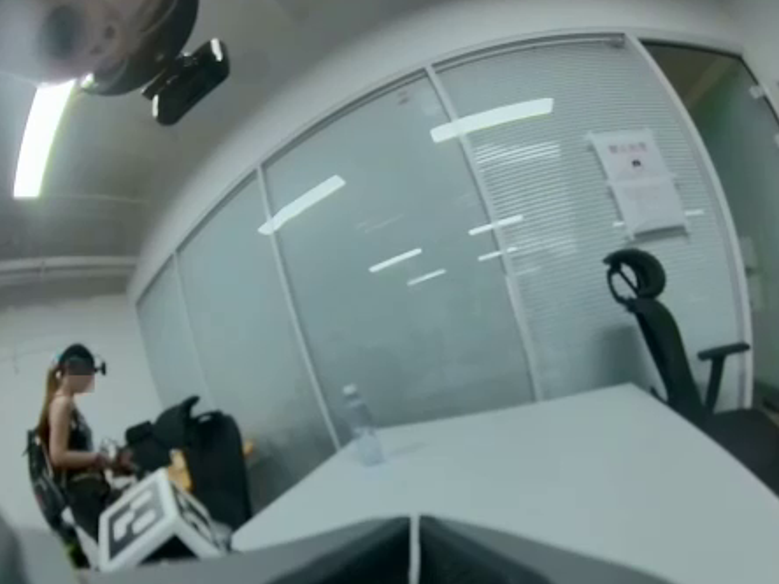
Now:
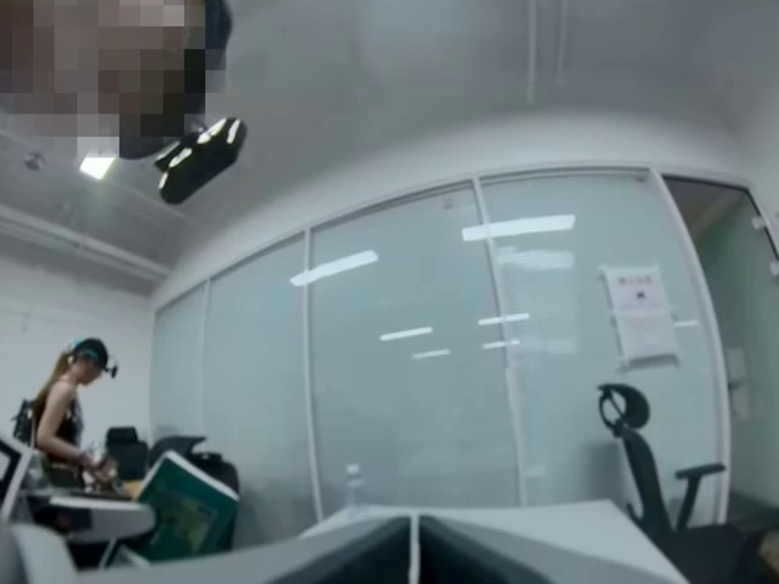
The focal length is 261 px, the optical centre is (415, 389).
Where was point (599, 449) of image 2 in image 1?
[614, 334]
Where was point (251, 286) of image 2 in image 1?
[219, 245]
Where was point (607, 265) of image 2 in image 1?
[594, 133]
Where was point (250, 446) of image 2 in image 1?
[260, 406]
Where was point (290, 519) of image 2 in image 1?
[314, 465]
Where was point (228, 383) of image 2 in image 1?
[222, 348]
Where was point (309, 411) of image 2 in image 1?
[306, 353]
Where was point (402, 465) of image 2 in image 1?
[409, 386]
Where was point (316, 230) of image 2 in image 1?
[268, 164]
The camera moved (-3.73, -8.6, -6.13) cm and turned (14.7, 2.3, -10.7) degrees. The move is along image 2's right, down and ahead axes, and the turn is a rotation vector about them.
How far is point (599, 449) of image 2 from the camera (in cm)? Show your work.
In image 1: (614, 334)
Lens distortion: too large to triangulate
Depth by eye ≈ 102.2 cm
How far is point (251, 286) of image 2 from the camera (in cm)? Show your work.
In image 1: (219, 245)
Lens distortion: too large to triangulate
Depth by eye ≈ 165.2 cm
